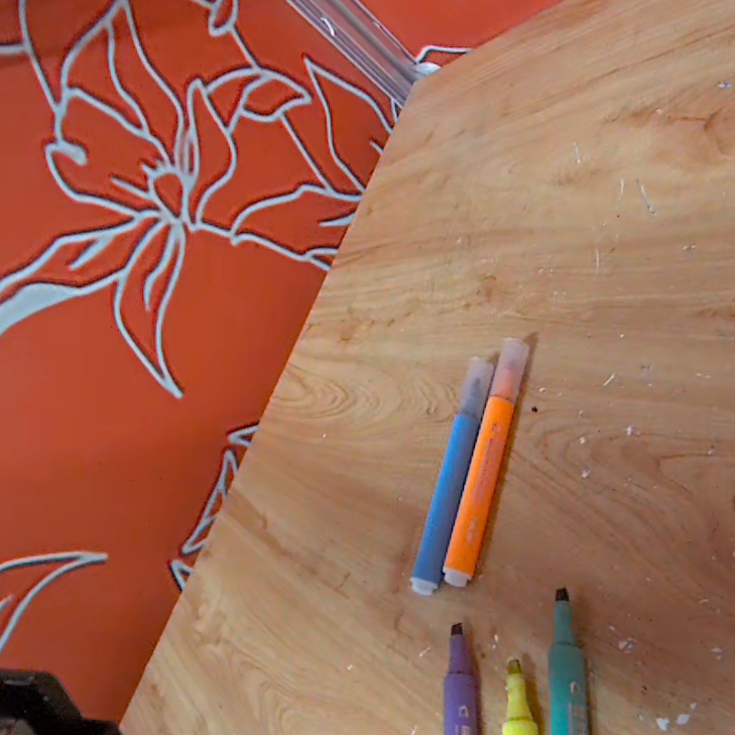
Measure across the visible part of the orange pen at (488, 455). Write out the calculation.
Physical span ≈ 13.6 cm
Edge pixels: (455, 586), (518, 340)
Span in the image = sqrt((518 - 455)^2 + (586 - 340)^2) = 254 px
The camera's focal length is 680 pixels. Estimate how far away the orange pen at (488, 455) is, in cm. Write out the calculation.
Depth = focal length * physical span / span in the image = 680 * 13.6 / 254 = 36.4 cm
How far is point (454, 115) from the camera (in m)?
0.608
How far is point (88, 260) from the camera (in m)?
0.617
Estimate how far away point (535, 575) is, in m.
0.322
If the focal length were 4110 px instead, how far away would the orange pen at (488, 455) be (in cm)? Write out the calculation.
Depth = focal length * physical span / span in the image = 4110 * 13.6 / 254 = 220.1 cm
